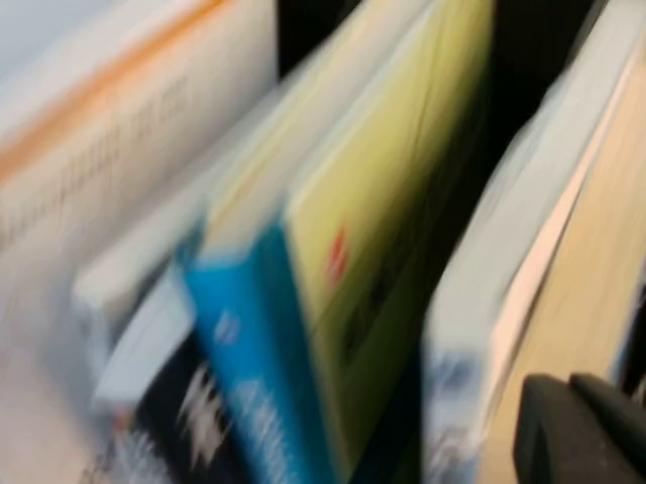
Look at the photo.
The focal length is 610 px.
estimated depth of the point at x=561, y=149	17.6 cm.
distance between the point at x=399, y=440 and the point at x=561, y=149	14.8 cm.
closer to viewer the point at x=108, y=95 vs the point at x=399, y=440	The point at x=108, y=95.
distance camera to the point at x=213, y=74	25.3 cm.
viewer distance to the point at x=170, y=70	22.8 cm.
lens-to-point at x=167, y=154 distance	24.1 cm.
